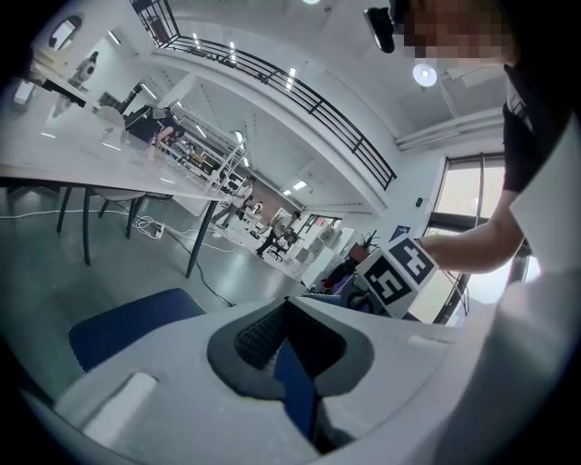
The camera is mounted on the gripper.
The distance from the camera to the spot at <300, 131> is 229 cm.
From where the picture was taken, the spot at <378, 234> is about 274 cm away.
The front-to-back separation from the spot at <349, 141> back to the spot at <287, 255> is 234 cm.
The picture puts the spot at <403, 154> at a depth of 320 cm.
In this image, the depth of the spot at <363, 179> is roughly 269 cm.
